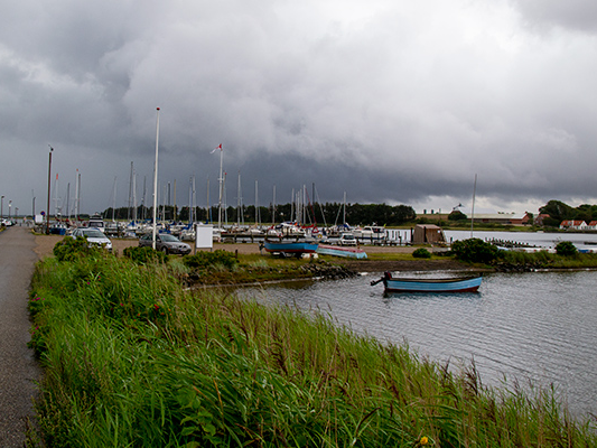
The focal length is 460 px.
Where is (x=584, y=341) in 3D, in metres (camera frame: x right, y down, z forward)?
(10.34, 4.24, 16.78)

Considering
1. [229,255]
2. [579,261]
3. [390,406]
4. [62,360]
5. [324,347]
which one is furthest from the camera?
[579,261]

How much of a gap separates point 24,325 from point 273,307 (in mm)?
5702

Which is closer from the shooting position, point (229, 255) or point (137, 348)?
point (137, 348)

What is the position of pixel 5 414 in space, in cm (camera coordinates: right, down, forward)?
(-359, 234, 561)

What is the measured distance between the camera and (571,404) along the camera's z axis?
10.2 m

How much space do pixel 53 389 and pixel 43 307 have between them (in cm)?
602

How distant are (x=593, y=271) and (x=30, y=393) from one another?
169 ft

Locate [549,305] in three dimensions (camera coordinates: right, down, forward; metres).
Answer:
(13.47, 4.37, 24.85)

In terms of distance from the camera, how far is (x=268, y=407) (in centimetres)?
408

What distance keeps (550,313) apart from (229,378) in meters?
22.5

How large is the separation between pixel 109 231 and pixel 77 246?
168 feet

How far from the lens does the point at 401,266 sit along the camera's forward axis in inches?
1590

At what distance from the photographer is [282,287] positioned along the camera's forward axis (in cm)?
2793

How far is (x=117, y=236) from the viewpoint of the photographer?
63348 mm

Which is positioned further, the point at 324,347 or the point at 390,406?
the point at 324,347

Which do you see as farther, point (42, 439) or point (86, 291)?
point (86, 291)

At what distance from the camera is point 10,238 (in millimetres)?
49328

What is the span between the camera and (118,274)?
10.3 metres

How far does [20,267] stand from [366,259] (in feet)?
91.0

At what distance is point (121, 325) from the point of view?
7.88 meters

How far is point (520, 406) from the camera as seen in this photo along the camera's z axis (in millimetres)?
6040

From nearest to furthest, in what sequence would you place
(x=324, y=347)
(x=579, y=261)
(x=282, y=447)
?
1. (x=282, y=447)
2. (x=324, y=347)
3. (x=579, y=261)
